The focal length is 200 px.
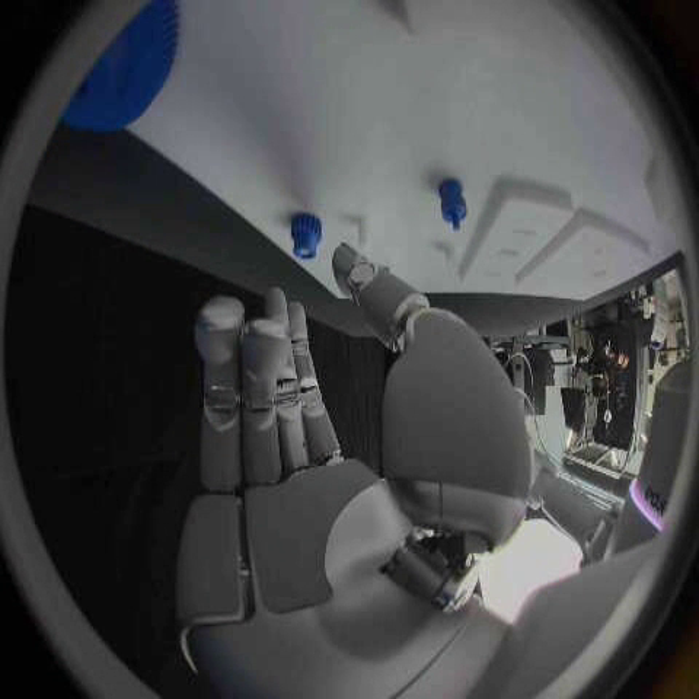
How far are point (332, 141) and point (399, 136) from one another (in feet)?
0.10

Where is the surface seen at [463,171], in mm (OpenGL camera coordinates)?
(61, 72, -73)

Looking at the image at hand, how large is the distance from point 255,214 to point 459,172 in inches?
5.01

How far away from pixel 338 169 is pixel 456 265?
0.14m

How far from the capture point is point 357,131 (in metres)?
0.06

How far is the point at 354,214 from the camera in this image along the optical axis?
0.12 m

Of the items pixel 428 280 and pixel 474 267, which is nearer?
pixel 474 267

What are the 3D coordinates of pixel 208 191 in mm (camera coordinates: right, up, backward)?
(-86, 81, -93)

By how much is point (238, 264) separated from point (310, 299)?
14.3 centimetres

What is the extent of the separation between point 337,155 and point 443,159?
51 millimetres

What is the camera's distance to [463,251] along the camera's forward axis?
14.1cm

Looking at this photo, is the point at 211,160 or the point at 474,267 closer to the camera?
the point at 211,160

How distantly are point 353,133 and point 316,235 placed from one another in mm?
63

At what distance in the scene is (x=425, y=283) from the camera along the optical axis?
0.22 meters

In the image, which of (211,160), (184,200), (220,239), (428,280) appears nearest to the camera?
(211,160)

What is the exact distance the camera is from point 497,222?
0.09 m

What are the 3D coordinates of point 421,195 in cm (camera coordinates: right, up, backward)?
(4.5, 7.1, -9.6)

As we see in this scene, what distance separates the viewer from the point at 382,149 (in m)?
0.07

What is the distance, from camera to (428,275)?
0.20 m

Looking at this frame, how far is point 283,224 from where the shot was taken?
13.0 centimetres

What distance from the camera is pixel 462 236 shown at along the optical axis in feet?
0.41

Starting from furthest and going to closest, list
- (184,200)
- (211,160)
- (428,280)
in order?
(428,280), (184,200), (211,160)

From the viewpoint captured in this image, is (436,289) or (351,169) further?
(436,289)
